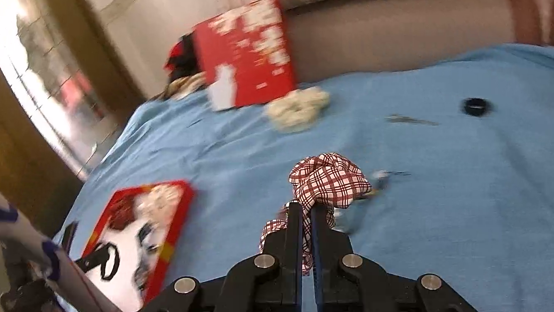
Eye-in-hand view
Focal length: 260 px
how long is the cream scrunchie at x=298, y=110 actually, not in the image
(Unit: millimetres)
122
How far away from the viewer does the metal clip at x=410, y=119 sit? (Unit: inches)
15.3
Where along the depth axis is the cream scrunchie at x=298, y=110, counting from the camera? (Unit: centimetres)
47.9
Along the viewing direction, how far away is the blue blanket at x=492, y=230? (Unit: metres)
0.210
